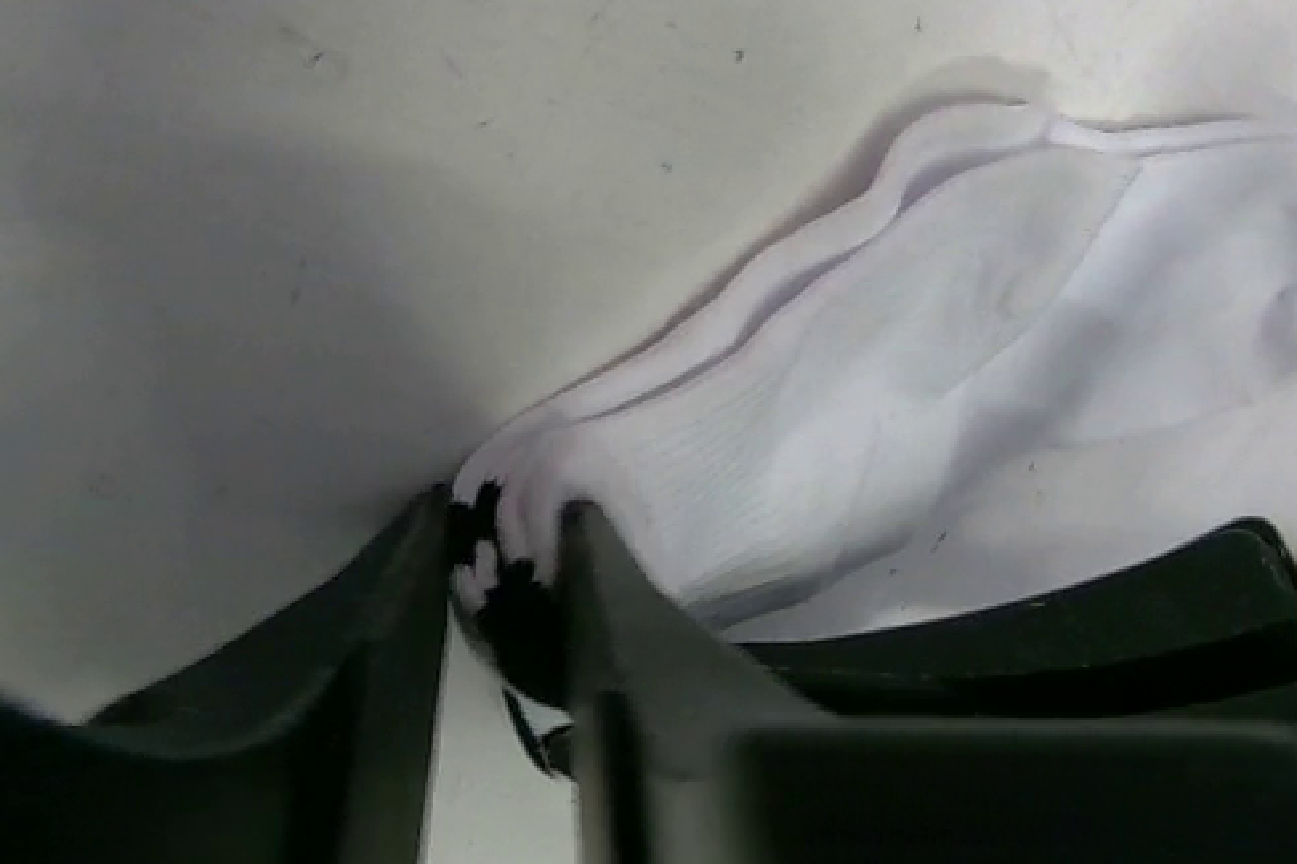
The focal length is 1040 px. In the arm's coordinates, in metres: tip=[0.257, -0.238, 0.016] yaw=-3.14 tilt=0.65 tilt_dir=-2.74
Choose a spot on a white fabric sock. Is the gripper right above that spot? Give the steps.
White fabric sock: pixel (1056, 354)
Going straight down, the gripper lands at: (494, 507)
Gap right in the picture ≈ 0.149 m
Gap up in the picture ≈ -0.030 m (as if seen from straight overhead; perspective puts the point's pixel above the landing spot)
Picture right, in the arm's axes = (cos(yaw), sin(yaw)) = (cos(-3.14), sin(-3.14)) = (-1.000, -0.002)
Picture up, in the arm's axes = (-sin(yaw), cos(yaw)) = (0.002, -1.000)
Move = gap right × picture right + gap up × picture up = 0.149 × (-1.000, -0.002) + (-0.030) × (0.002, -1.000) = (-0.149, 0.030) m
New position = tip + move = (0.257, -0.238) + (-0.149, 0.030) = (0.108, -0.208) m
Length of the move = √((-0.149)² + 0.030²) = 0.152 m
Lined up (within 0.02 m)? 0.152 ≥ 0.02, so no
